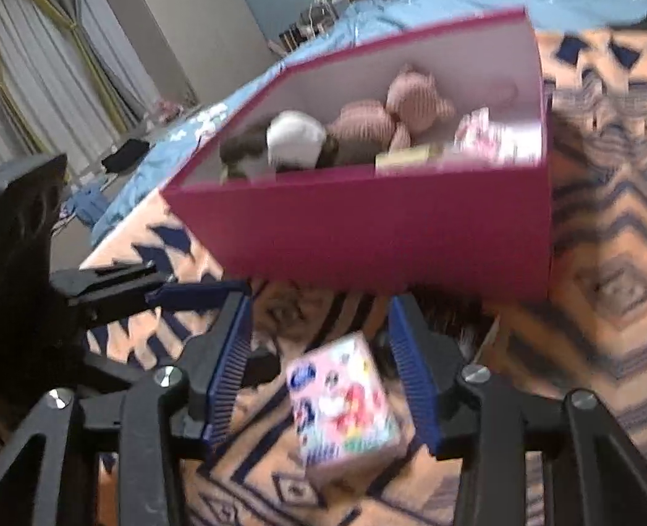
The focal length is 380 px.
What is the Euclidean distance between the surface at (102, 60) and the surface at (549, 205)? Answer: around 2.867 m
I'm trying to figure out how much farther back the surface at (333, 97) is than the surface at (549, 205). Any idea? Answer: around 0.277 m
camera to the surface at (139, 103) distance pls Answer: around 2.327 m
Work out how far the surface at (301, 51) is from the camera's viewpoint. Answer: around 1.326 m
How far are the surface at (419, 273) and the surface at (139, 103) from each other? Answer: around 2.754 m
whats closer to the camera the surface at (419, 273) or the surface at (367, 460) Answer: the surface at (367, 460)
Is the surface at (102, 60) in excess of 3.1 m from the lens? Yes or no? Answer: no
